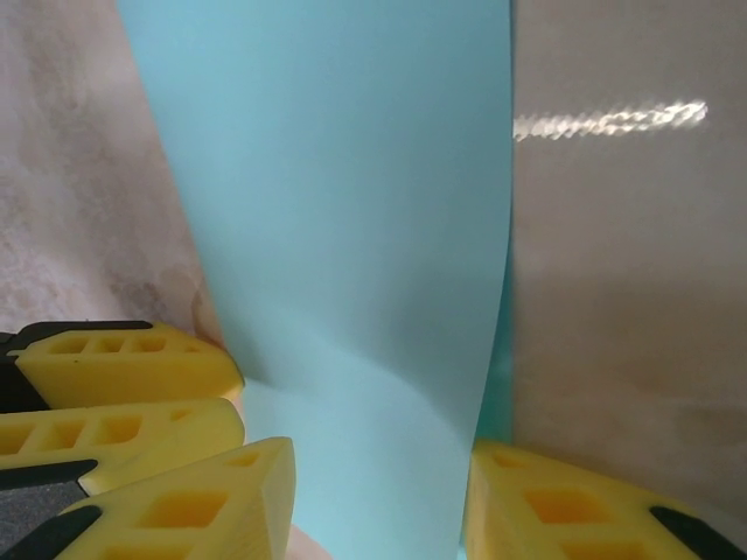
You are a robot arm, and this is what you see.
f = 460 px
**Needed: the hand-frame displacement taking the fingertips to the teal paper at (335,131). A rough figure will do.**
1 cm left, then 6 cm up, then 2 cm forward

